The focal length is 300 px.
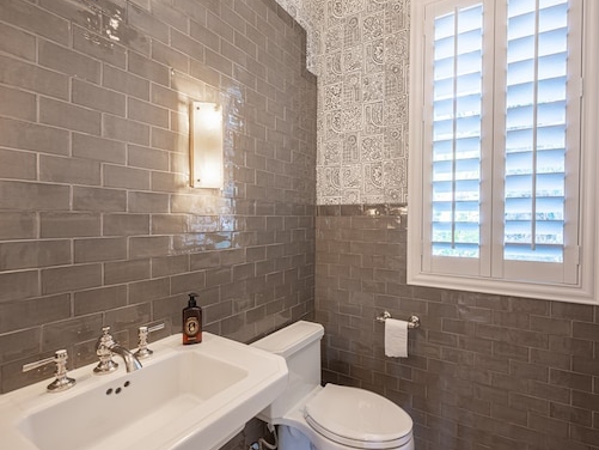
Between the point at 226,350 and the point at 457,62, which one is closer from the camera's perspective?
the point at 226,350

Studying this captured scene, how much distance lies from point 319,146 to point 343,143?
19 cm

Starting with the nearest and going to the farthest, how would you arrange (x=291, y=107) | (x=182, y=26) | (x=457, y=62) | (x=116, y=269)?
(x=116, y=269)
(x=182, y=26)
(x=457, y=62)
(x=291, y=107)

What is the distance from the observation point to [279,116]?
5.89 ft

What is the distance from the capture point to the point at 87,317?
1.02 metres

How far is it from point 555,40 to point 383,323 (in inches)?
68.2

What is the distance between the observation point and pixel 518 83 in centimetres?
141

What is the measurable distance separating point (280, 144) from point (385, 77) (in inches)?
30.7

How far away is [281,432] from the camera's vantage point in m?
1.64

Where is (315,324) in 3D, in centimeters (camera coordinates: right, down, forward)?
(11, 64, 187)

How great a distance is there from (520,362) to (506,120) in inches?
49.1

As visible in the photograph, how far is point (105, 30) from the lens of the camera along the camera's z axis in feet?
3.49

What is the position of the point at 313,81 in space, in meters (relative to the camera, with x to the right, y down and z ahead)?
(0.11, -0.98, 2.06)

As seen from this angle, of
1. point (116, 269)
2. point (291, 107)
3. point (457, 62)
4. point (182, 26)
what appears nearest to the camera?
point (116, 269)

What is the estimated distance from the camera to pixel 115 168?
43.1 inches

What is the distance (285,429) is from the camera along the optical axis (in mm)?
1623

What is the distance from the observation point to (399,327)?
1705mm

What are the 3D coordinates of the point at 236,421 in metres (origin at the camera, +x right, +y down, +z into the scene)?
(-0.17, 0.54, 0.81)

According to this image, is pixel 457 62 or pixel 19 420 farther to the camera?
pixel 457 62

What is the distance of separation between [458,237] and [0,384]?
187 cm

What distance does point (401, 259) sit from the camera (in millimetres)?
1780

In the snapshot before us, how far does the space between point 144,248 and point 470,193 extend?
1.58 m
